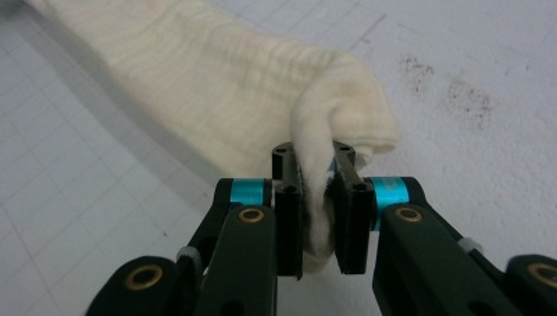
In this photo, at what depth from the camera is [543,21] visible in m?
0.15

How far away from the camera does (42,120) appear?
0.565 ft

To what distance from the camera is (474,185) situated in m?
0.12

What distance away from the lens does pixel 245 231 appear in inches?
2.47

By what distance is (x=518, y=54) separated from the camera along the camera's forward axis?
0.14m

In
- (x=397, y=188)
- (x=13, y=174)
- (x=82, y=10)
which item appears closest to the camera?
(x=397, y=188)

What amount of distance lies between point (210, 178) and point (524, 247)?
4.84 inches

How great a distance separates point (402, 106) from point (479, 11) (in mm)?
78

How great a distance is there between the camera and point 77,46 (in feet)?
0.66

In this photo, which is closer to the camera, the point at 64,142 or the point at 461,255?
the point at 461,255

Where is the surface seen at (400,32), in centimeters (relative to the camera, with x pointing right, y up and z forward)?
(6.6, 6.8, 16.3)

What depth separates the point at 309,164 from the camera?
9.2 centimetres

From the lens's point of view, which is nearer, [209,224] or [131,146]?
[209,224]

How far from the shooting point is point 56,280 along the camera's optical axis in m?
0.12

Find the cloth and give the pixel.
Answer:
(214,78)

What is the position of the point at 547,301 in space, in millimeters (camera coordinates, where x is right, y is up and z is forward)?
(41, -22, 46)

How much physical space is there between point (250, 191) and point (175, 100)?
0.08m

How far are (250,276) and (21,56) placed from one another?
0.818 ft
